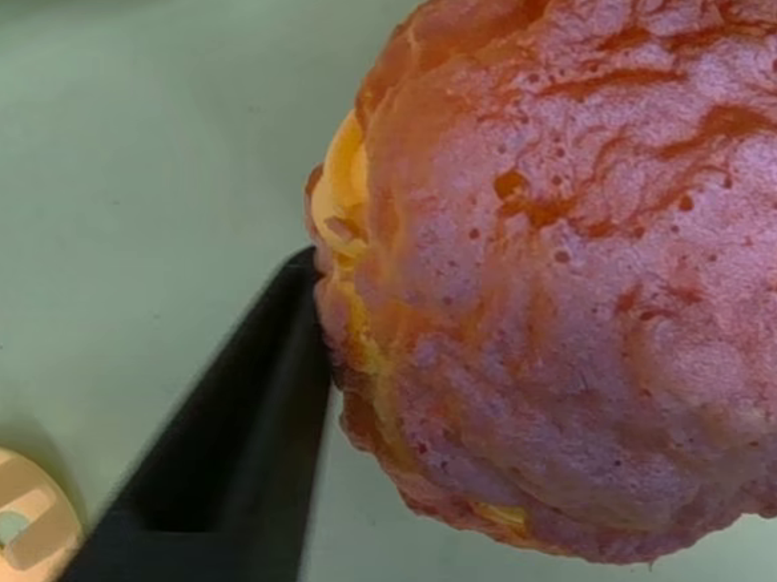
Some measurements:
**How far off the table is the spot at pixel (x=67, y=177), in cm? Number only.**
0.0

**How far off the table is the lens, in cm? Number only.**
13.3

